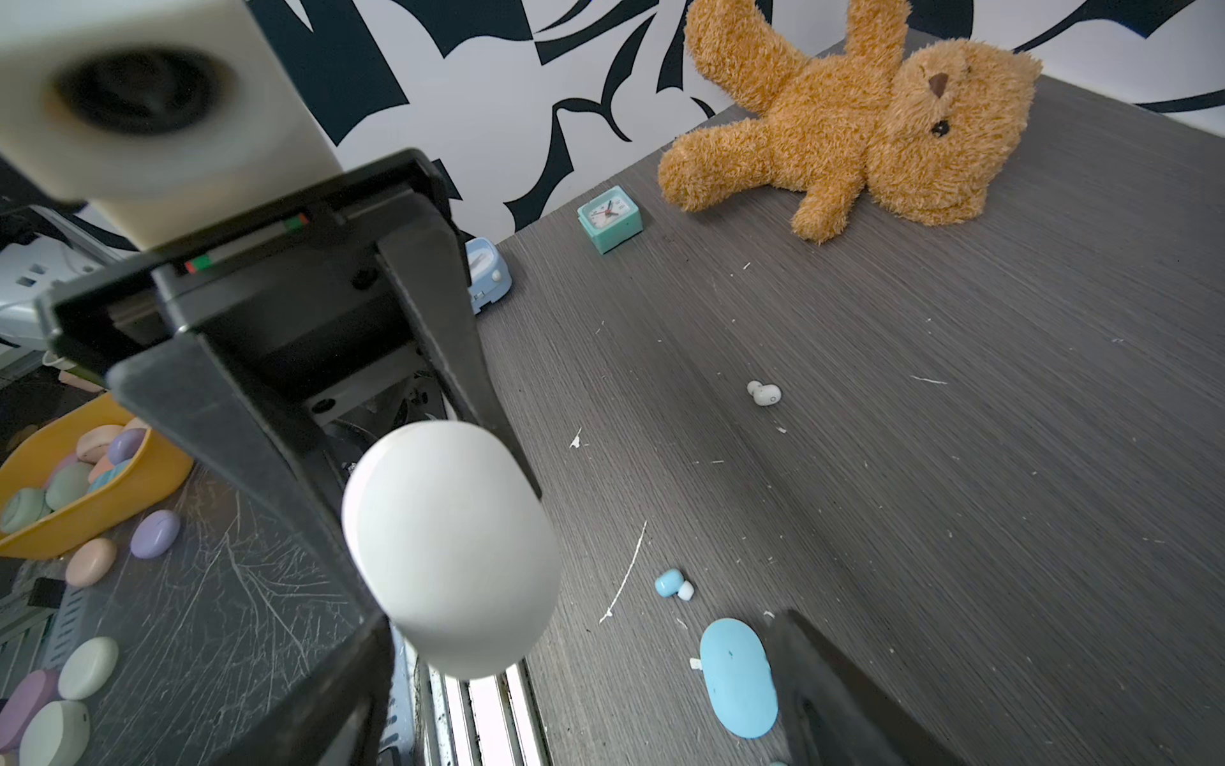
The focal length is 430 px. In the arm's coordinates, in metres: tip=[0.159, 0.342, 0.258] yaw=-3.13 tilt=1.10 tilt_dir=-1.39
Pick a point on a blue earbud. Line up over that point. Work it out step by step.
Blue earbud: pixel (670, 583)
Spot straight below the gripper: (693, 679)
Error right in the picture ≈ -0.007 m
Error up in the picture ≈ 0.054 m
Picture right, in the arm's axes = (cos(yaw), sin(yaw)) = (cos(-3.13), sin(-3.13)) = (-1.000, -0.012)
Picture up, in the arm's axes = (-sin(yaw), cos(yaw)) = (0.012, -1.000)
Move = error right × picture right + error up × picture up = -0.007 × (-1.000, -0.012) + 0.054 × (0.012, -1.000) = (0.008, -0.054) m
Target = tip + move = (0.159, 0.342) + (0.008, -0.054) = (0.167, 0.288) m
Length of the move = √(0.008² + (-0.054)²) = 0.055 m
Lined up before the move (within 0.02 m)? 0.055 ≥ 0.02, so no
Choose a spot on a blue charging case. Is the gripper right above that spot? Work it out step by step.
Blue charging case: pixel (738, 676)
Spot straight below the gripper: (693, 679)
Error right in the picture ≈ 0.030 m
Error up in the picture ≈ -0.001 m
Picture right, in the arm's axes = (cos(yaw), sin(yaw)) = (cos(-3.13), sin(-3.13)) = (-1.000, -0.012)
Picture up, in the arm's axes = (-sin(yaw), cos(yaw)) = (0.012, -1.000)
Move = error right × picture right + error up × picture up = 0.030 × (-1.000, -0.012) + (-0.001) × (0.012, -1.000) = (-0.030, 0.001) m
Target = tip + move = (0.159, 0.342) + (-0.030, 0.001) = (0.129, 0.343) m
Length of the move = √((-0.030)² + 0.001²) = 0.030 m
Lined up (within 0.02 m)? 0.030 ≥ 0.02, so no
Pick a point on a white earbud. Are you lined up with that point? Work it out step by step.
White earbud: pixel (766, 392)
Spot straight below the gripper: (693, 679)
Error right in the picture ≈ 0.089 m
Error up in the picture ≈ 0.187 m
Picture right, in the arm's axes = (cos(yaw), sin(yaw)) = (cos(-3.13), sin(-3.13)) = (-1.000, -0.012)
Picture up, in the arm's axes = (-sin(yaw), cos(yaw)) = (0.012, -1.000)
Move = error right × picture right + error up × picture up = 0.089 × (-1.000, -0.012) + 0.187 × (0.012, -1.000) = (-0.087, -0.188) m
Target = tip + move = (0.159, 0.342) + (-0.087, -0.188) = (0.072, 0.154) m
Length of the move = √((-0.087)² + (-0.188)²) = 0.207 m
Lined up (within 0.02 m)? 0.207 ≥ 0.02, so no
